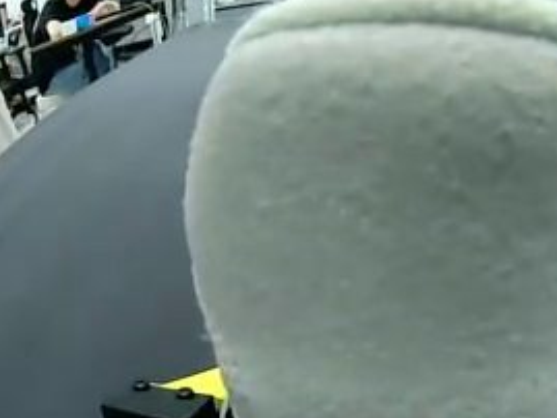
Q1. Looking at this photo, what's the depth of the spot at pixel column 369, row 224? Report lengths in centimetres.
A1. The spot at pixel column 369, row 224 lies at roughly 5.1 cm from the camera.

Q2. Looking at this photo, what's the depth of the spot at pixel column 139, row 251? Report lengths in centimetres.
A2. The spot at pixel column 139, row 251 lies at roughly 22.0 cm from the camera.

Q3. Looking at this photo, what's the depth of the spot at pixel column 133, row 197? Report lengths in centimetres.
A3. The spot at pixel column 133, row 197 lies at roughly 27.1 cm from the camera.

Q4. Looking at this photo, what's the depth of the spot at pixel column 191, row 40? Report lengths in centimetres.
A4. The spot at pixel column 191, row 40 lies at roughly 73.7 cm from the camera.

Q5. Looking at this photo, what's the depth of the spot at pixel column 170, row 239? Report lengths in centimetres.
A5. The spot at pixel column 170, row 239 lies at roughly 22.4 cm from the camera.

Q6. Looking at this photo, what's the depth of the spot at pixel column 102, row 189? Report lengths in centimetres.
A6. The spot at pixel column 102, row 189 lies at roughly 28.9 cm from the camera.

